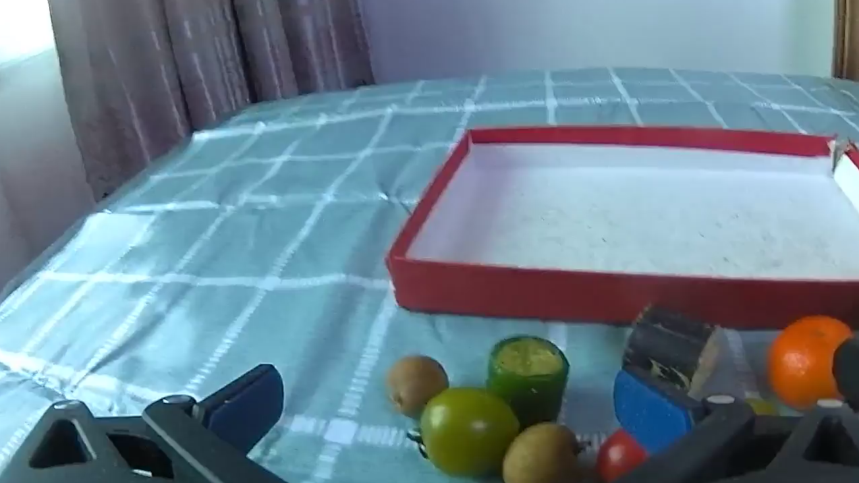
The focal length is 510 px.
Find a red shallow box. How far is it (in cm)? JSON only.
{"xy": [735, 229], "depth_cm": 29.3}
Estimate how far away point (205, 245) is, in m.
0.367
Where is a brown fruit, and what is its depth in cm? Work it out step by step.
Location: (416, 378)
Endpoints: (393, 402), (435, 360)
Apparent size = sqrt((435 - 393)^2 + (402 - 360)^2) = 59 px
Real size: about 2.5 cm
Depth = focal length * real size / apparent size = 510 * 2.5 / 59 = 21.6 cm
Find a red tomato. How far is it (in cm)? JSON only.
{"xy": [619, 455], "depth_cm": 15.9}
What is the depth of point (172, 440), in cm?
7.5
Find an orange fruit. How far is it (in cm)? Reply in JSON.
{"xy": [802, 351], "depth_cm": 16.9}
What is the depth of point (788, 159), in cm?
34.0
